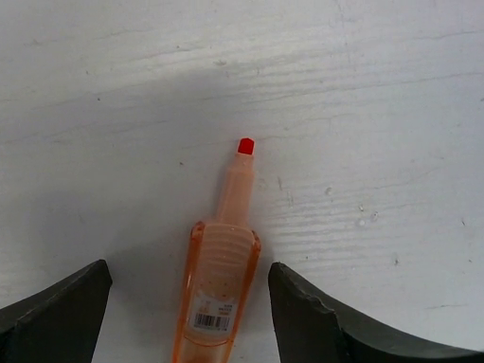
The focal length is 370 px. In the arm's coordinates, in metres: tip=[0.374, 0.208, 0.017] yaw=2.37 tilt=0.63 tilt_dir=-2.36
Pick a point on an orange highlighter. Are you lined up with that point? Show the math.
Orange highlighter: at (224, 246)
Where the gripper would land, going straight down: (188, 272)
Error right in the picture: about 0.013 m
Error up in the picture: about 0.014 m
Picture right, in the arm's axes = (cos(yaw), sin(yaw)) = (cos(2.37), sin(2.37)) = (-0.717, 0.697)
Picture up, in the arm's axes = (-sin(yaw), cos(yaw)) = (-0.697, -0.717)
Move = error right * picture right + error up * picture up = 0.013 * (-0.717, 0.697) + 0.014 * (-0.697, -0.717) = (-0.019, -0.001) m
Target = tip + move = (0.374, 0.208) + (-0.019, -0.001) = (0.355, 0.207) m
Distance to move = sqrt((-0.019)^2 + (-0.001)^2) = 0.019 m
Lined up (within 0.02 m)? 0.019 < 0.02, so yes
